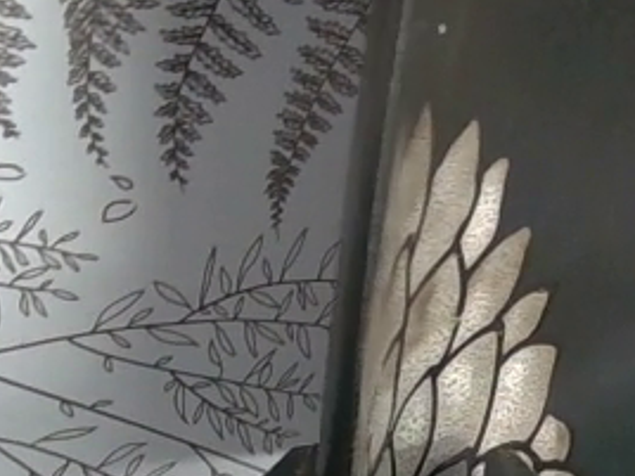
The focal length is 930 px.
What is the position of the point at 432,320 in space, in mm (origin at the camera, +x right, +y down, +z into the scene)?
(17, 12, 135)

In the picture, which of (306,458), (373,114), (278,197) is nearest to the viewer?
(373,114)

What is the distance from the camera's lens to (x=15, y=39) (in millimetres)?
133

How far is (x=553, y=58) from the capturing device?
0.140 meters

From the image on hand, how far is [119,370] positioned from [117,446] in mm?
13

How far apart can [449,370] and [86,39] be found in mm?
70

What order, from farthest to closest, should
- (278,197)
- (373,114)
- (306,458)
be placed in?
(278,197), (306,458), (373,114)

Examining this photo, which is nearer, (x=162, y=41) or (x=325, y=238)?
(x=162, y=41)

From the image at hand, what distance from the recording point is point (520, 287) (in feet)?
0.489

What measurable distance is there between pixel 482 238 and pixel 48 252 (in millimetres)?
64

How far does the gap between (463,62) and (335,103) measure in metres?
0.033

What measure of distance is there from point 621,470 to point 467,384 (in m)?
0.064

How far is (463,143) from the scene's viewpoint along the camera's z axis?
133 millimetres

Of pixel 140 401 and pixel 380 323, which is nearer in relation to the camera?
pixel 380 323

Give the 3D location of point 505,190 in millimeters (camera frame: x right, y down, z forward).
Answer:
(29, -7, 141)

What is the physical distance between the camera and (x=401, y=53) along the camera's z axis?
11.3 cm

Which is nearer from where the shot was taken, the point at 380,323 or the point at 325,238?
the point at 380,323

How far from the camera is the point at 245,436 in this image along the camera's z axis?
0.541 ft

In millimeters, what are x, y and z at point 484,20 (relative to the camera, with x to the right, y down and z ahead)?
(23, -29, 130)

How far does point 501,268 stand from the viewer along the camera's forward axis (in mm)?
145

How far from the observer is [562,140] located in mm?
147

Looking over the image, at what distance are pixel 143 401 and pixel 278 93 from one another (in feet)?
0.178

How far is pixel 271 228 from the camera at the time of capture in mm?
157
